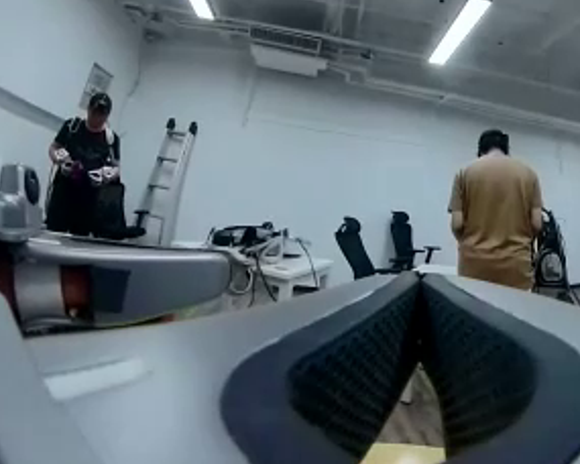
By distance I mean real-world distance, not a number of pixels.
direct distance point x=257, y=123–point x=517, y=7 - 316 cm
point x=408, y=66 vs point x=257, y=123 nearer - point x=408, y=66
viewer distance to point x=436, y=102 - 326 cm
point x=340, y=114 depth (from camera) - 351 cm
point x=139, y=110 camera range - 393 cm
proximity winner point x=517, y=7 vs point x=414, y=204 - point x=517, y=7
